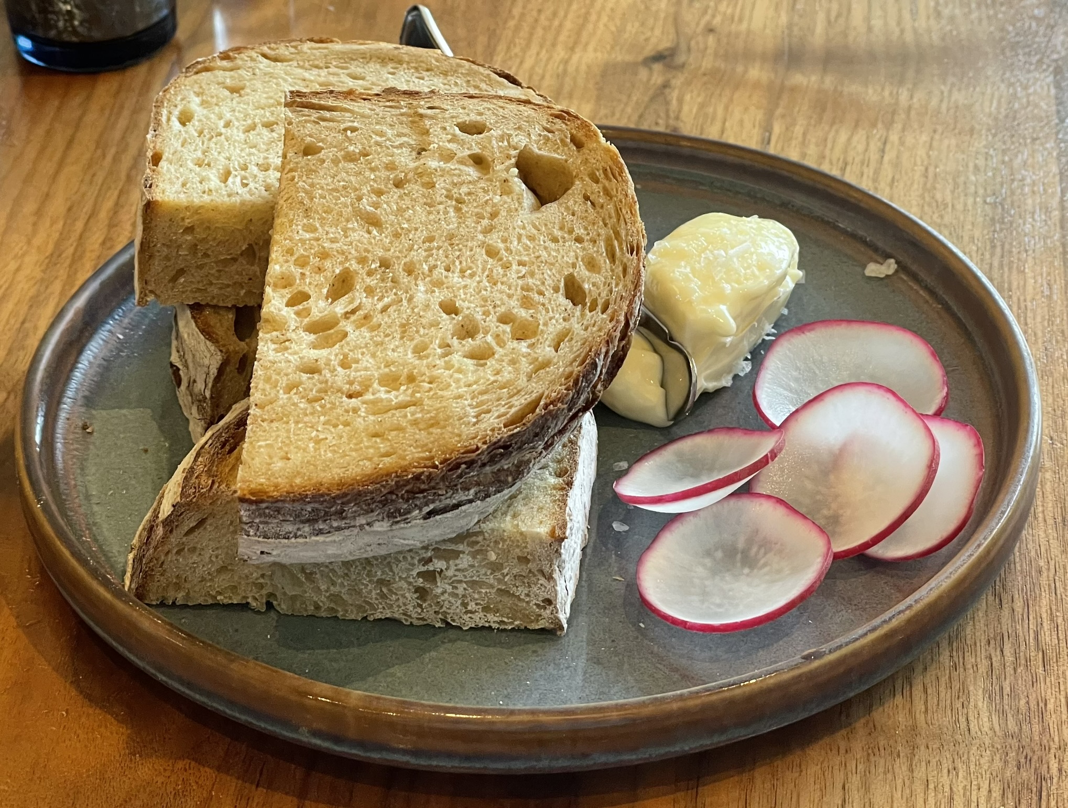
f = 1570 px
the thick bread slice at (x=379, y=585) or the whipped butter at (x=714, y=297) nearer to camera
Use a full sentence.
Of the thick bread slice at (x=379, y=585) and the whipped butter at (x=714, y=297), the camera is closer to the thick bread slice.

Say the depth of the gray green glazed plate at (x=607, y=636). Give it in metres. Use a full sentence.
The picture puts the gray green glazed plate at (x=607, y=636) at a depth of 0.333 m.

Give an estimate of the distance between the radish slice at (x=734, y=565) and the thick bread slice at (x=379, y=585). Give it in metres. Reply in plain English.
Straight-line distance, the radish slice at (x=734, y=565) to the thick bread slice at (x=379, y=585): 0.077 m.

Using depth, how far is the whipped butter at (x=714, y=297) from the gray green glazed plate at (x=607, y=636), in metres? Use a full sentence.
The distance from the whipped butter at (x=714, y=297) to the gray green glazed plate at (x=607, y=636) is 0.103 m.

What is the depth value of the radish slice at (x=734, y=565), in metres? Use a full sentence.
The picture puts the radish slice at (x=734, y=565) at a depth of 0.341 m.

Which sits closer to the camera, the surface at (x=864, y=257) or the surface at (x=292, y=530), in this frame? Use a full sentence.
From the camera's viewpoint, the closer of the surface at (x=864, y=257) and the surface at (x=292, y=530) is the surface at (x=292, y=530).

Out of the surface at (x=39, y=176) and the surface at (x=220, y=154), which is closer in? Use a full sentence.
From the camera's viewpoint, the closer of the surface at (x=39, y=176) and the surface at (x=220, y=154) is the surface at (x=220, y=154).

